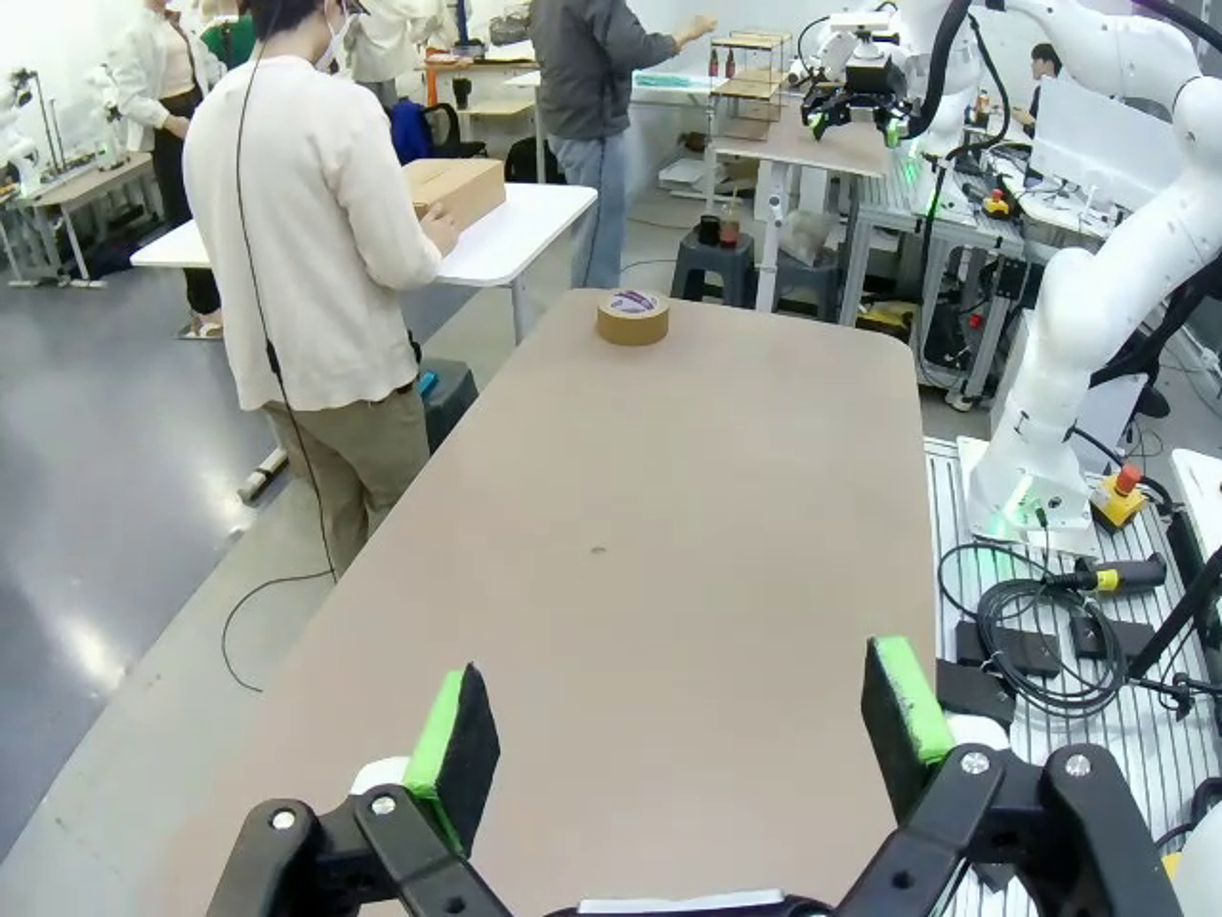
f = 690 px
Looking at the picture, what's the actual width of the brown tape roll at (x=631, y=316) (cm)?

10.6

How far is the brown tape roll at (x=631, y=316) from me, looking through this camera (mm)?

1003

